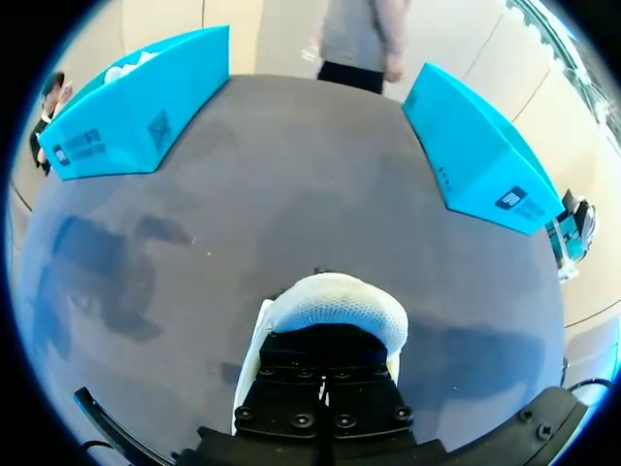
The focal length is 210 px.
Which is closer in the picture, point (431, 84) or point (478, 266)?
point (478, 266)

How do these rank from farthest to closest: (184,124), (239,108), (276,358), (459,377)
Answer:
(239,108)
(184,124)
(459,377)
(276,358)

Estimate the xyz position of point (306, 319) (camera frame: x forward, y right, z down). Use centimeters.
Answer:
(8.2, -0.8, 3.4)

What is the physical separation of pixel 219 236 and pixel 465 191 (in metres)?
0.305

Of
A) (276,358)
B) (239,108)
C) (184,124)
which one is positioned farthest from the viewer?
(239,108)

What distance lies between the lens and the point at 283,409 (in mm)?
47

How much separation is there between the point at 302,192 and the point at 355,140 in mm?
136

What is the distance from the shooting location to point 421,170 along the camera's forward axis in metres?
0.287

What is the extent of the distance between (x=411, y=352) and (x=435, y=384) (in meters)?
0.056

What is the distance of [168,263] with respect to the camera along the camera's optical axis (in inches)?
5.96

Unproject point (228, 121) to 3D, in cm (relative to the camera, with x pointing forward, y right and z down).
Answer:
(24.6, -14.4, -17.5)

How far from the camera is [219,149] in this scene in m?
0.220

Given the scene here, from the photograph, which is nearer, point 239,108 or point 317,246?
point 317,246

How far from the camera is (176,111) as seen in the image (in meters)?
0.185

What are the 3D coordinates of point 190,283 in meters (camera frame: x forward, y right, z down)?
(0.151, -0.118, 0.040)

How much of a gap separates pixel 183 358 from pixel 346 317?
0.499 ft

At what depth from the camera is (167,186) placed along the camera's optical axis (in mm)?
182

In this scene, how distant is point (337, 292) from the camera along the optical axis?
81 millimetres

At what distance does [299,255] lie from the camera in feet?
0.608

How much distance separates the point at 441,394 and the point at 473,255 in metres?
0.194

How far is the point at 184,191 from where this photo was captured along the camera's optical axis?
0.185 meters

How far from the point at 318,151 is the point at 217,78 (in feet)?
0.921

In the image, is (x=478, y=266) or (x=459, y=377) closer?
(x=459, y=377)
